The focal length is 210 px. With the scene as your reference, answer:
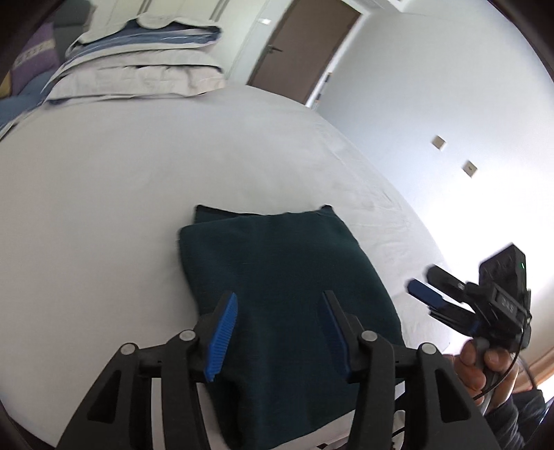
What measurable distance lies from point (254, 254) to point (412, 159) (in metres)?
1.654

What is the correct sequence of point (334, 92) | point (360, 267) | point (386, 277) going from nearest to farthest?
1. point (360, 267)
2. point (386, 277)
3. point (334, 92)

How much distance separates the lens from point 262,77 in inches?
87.16

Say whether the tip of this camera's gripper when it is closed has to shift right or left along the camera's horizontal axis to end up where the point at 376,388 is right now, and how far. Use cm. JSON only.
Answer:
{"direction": "right", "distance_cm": 3.1}

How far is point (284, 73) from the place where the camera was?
2197 mm

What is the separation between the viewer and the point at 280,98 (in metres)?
1.176

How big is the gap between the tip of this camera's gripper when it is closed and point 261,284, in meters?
0.102

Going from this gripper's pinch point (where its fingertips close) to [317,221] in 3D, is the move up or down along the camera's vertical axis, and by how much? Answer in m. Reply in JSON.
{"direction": "up", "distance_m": 0.062}

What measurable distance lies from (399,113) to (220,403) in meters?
2.084

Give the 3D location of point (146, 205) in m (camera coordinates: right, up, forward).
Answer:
(-0.185, 0.047, 0.260)

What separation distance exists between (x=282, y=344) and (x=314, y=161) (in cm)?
54.4

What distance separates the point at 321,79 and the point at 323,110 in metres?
0.543

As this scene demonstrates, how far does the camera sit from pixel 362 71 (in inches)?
67.37

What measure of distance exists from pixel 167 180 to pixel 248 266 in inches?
8.17

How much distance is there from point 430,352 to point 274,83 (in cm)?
309.1

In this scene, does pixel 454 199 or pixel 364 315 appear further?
pixel 454 199

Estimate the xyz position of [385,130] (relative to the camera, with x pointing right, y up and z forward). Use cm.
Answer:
(96.7, 96.6, 153.7)

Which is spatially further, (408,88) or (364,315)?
(408,88)

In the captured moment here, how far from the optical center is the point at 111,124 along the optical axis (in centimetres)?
34.5

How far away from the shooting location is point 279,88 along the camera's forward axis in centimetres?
236.6

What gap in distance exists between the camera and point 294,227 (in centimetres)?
30.3

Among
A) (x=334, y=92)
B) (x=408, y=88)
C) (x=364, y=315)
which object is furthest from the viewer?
(x=334, y=92)

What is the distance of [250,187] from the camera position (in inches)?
15.34

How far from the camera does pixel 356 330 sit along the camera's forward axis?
0.081 m

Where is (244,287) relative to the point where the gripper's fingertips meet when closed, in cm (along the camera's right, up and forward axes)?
(-3.3, -1.7, 9.0)

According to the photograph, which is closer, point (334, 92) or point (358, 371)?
point (358, 371)

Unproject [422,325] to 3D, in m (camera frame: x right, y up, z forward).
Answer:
(0.314, -0.187, 0.351)
